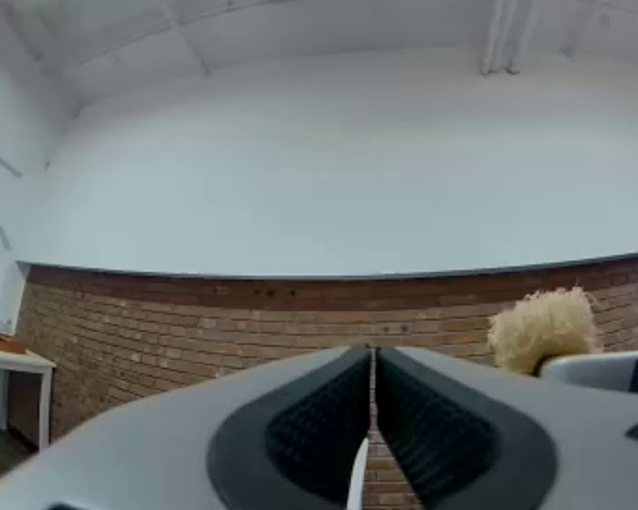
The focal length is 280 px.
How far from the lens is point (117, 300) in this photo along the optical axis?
5.661ft

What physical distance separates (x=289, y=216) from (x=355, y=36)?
1.498 metres

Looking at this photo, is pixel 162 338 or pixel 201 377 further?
pixel 162 338

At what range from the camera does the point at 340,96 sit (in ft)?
5.490

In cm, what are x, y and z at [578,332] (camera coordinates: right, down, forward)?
(10.9, 3.9, 9.2)

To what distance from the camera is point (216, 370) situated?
1.428m

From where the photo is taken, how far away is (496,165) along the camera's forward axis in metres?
1.265

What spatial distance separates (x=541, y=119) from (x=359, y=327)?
5.421ft

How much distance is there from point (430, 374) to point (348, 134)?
5.405ft

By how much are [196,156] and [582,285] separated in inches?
95.09

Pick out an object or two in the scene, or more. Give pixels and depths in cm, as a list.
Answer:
- scrubber (541, 329): 9.7 cm

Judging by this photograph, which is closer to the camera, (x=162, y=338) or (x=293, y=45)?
(x=162, y=338)

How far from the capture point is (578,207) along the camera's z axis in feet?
3.546

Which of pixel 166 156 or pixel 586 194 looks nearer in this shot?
pixel 586 194

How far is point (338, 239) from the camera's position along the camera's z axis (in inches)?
53.00

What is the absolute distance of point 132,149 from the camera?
1.991m

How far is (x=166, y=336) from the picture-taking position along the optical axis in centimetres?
156.0

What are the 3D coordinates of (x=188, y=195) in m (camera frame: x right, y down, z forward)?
(-0.802, -0.339, 1.670)
